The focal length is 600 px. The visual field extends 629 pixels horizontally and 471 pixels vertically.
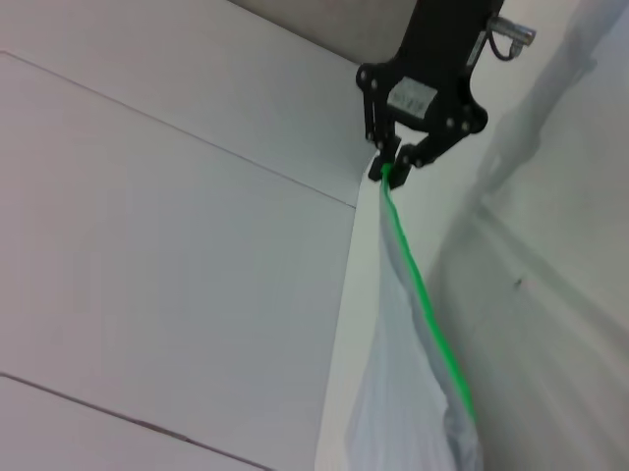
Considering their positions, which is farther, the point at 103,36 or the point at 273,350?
the point at 103,36

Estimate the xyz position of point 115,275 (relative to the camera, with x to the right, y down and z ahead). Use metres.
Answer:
(-0.199, 0.039, 0.623)

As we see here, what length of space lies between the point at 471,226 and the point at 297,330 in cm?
28.4

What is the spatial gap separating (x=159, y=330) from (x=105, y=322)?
52mm

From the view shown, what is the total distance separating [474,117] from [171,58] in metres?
0.65

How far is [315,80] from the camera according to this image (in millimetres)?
1027

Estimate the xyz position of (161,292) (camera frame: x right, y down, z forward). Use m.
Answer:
(-0.154, 0.058, 0.632)

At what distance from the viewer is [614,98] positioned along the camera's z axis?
337mm

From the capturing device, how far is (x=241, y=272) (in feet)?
2.28

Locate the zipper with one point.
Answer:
(423,295)

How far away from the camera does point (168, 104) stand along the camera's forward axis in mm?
828

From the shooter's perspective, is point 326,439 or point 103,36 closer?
point 326,439

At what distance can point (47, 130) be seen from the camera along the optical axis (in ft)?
2.33

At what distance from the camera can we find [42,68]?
77.3cm

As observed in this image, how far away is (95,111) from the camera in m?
0.76

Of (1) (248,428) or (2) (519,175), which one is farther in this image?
(1) (248,428)

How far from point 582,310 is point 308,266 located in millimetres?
473

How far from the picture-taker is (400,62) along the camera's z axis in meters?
0.36
